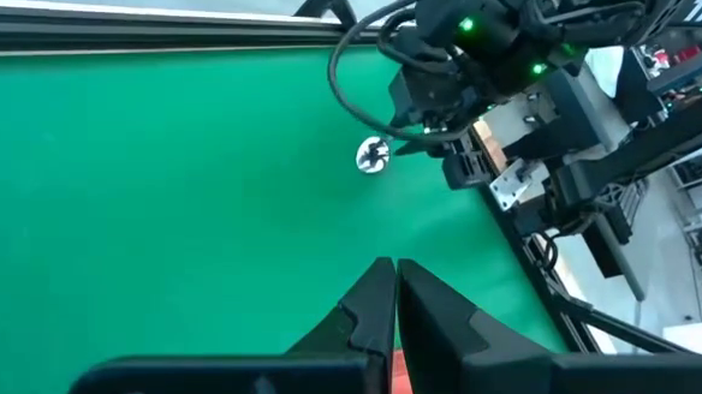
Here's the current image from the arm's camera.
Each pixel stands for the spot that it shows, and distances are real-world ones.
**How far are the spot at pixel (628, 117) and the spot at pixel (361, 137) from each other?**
77.2 cm

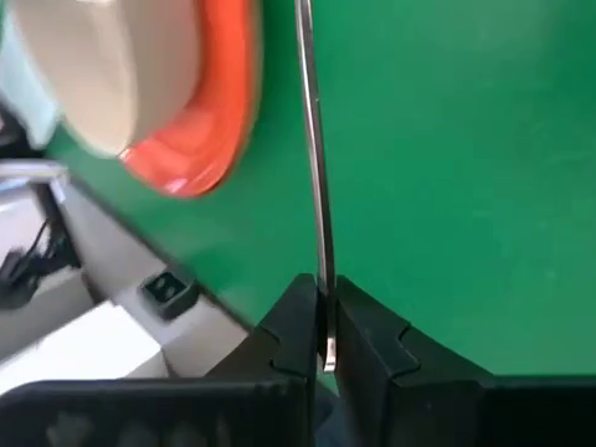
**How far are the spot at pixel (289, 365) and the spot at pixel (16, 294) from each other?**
86.1 cm

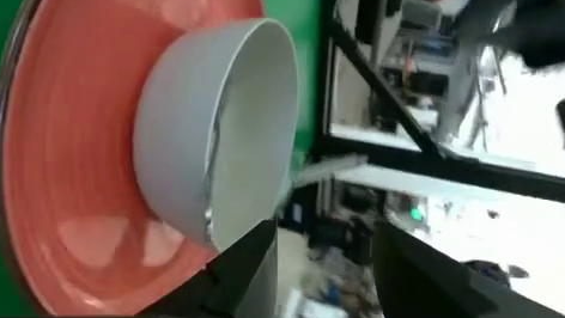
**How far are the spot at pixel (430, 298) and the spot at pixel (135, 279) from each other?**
22.2 cm

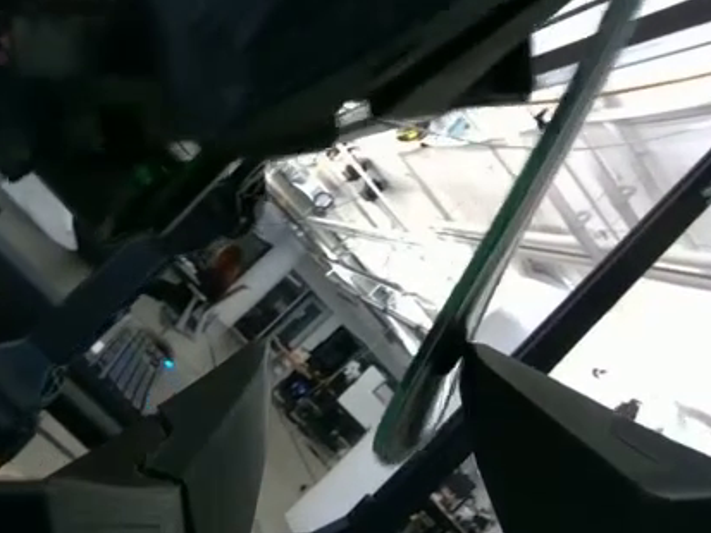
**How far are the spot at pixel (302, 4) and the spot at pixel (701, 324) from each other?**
360.5 cm

